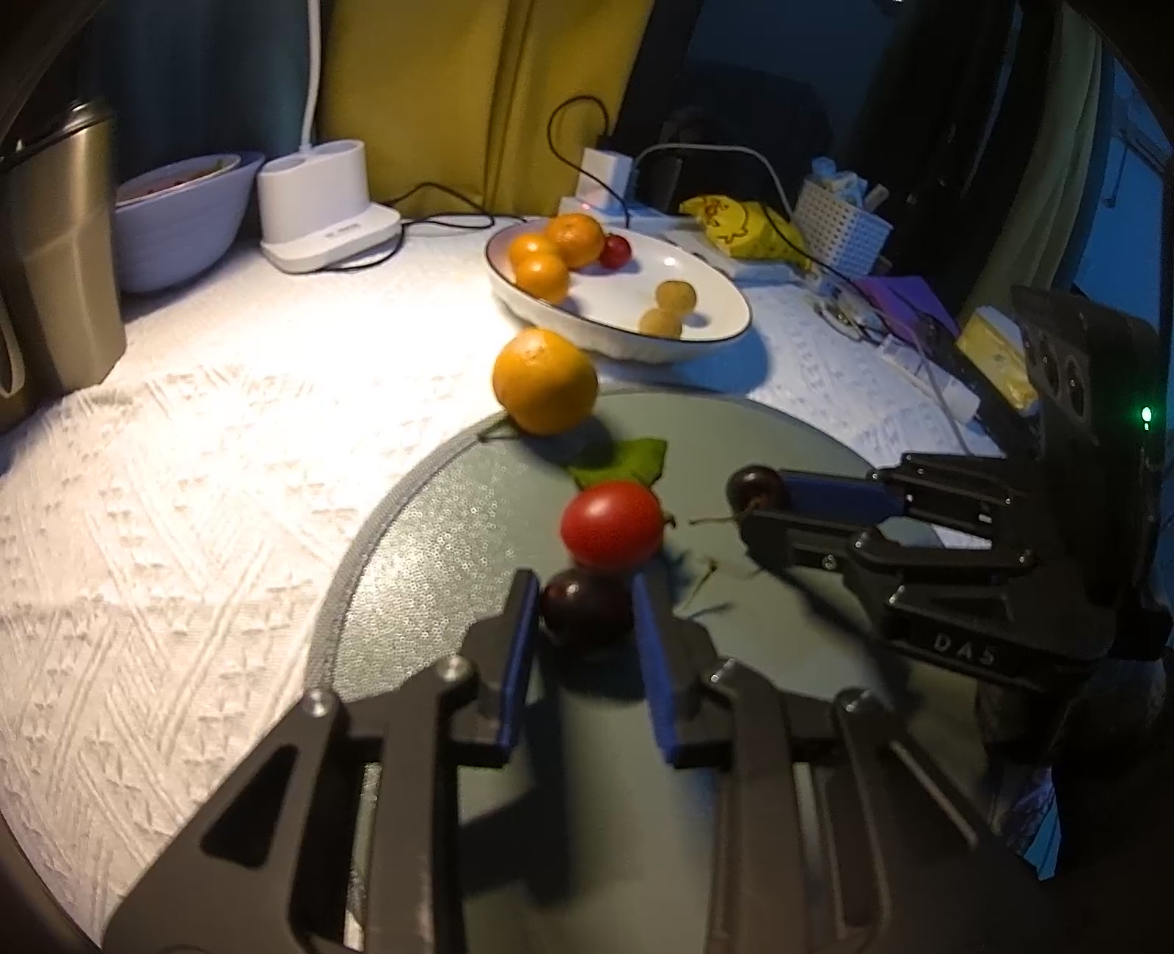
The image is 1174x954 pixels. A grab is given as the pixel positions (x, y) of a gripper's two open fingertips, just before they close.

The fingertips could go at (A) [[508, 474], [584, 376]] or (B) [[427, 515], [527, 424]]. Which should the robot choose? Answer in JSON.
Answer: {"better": "A", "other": "finger_hits_object"}

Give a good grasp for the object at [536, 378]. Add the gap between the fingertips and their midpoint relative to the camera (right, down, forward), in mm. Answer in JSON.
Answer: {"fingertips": [[476, 372], [601, 459]], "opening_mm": 69, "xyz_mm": [-20, -25, 181]}

